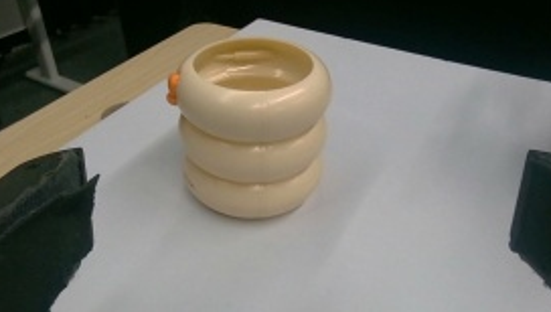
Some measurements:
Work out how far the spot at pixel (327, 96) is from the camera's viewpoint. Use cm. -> 27.6 centimeters
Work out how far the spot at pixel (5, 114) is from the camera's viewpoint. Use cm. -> 165.4 centimeters
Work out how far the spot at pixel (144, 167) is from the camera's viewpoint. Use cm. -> 34.8 centimeters
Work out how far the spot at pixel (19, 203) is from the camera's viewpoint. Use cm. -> 6.5 centimeters
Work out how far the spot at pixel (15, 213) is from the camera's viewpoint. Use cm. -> 6.4 centimeters
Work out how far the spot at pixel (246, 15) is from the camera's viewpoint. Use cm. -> 99.6 centimeters
